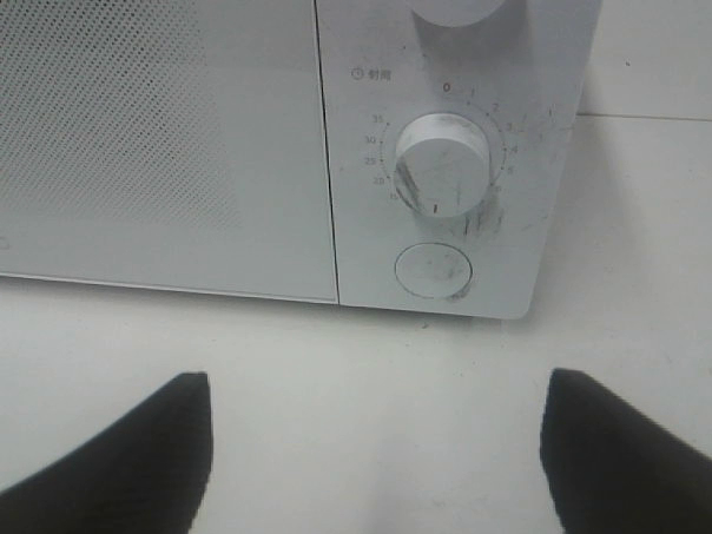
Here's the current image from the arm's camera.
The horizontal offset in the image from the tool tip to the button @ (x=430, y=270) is 1.1 inches to the right.
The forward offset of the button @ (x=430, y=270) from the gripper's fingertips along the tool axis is 5.9 inches.
